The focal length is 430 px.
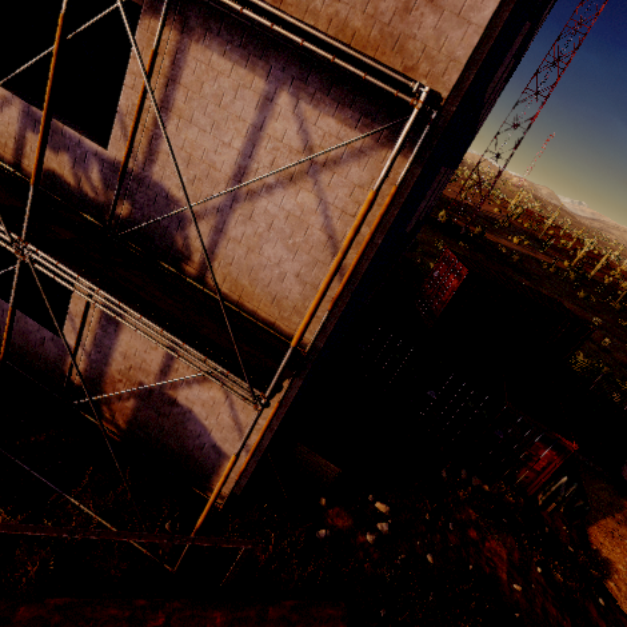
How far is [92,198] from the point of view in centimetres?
761

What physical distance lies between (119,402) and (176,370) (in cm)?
175

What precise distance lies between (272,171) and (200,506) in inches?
266

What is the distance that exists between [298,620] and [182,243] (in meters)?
6.38

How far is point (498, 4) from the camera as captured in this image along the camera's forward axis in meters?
4.89

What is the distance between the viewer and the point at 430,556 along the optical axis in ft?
33.4

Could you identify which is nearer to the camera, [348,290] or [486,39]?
[486,39]

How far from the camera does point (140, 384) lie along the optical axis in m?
8.60

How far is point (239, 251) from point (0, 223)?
335 cm

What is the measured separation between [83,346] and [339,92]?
6.85 metres

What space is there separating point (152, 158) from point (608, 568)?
1659 cm

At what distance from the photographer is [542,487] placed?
13.9m

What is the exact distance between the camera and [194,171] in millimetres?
6822

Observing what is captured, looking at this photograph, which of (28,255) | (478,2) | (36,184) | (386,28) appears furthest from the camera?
(28,255)

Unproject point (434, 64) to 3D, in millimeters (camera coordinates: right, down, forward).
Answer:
(1525, -3134, 5293)

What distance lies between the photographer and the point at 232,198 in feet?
22.1

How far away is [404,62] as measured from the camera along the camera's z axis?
5391mm

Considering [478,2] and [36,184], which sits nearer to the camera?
[478,2]

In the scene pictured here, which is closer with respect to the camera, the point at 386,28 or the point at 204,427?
the point at 386,28

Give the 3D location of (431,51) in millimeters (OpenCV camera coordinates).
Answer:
(1482, -3281, 5259)

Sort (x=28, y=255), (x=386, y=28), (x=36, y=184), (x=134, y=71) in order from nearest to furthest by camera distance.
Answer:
(x=386, y=28) → (x=36, y=184) → (x=28, y=255) → (x=134, y=71)

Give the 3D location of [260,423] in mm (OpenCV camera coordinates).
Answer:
(-959, 2026, 7923)

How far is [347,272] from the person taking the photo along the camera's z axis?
6226 mm
